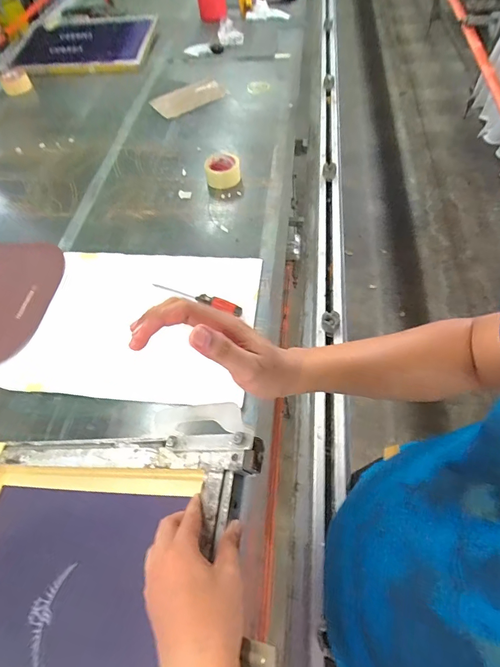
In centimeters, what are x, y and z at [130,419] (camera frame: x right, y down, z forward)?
(-22.9, 16.4, 69.4)

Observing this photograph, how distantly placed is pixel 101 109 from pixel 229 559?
1.470 meters

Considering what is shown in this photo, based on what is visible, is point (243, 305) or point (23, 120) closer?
point (243, 305)

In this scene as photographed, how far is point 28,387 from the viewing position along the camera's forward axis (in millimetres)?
733

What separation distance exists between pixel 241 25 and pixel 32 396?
1.634 meters

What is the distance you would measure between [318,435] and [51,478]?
1.396ft

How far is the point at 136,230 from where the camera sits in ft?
3.163

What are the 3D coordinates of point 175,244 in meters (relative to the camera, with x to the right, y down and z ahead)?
(-0.190, -0.226, 0.927)

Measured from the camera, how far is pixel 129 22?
1552 millimetres

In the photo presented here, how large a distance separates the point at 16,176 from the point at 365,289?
4.725 ft

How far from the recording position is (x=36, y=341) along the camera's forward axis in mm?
808

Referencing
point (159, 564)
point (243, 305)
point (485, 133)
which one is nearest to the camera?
point (159, 564)

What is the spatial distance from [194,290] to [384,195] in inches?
61.36

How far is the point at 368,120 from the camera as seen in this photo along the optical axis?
215.3 centimetres

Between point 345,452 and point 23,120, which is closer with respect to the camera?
point 345,452

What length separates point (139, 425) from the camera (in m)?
0.685

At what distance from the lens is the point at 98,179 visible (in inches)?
42.84

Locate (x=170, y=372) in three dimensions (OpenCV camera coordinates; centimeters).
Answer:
(-15.5, 7.6, 71.3)

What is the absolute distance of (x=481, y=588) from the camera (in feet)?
0.715

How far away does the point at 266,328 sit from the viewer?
0.774 metres

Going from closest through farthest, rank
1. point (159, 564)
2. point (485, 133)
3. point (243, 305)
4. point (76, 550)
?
point (159, 564) < point (76, 550) < point (243, 305) < point (485, 133)

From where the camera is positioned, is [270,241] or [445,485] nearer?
[445,485]

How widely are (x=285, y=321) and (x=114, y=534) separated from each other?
2.702 feet
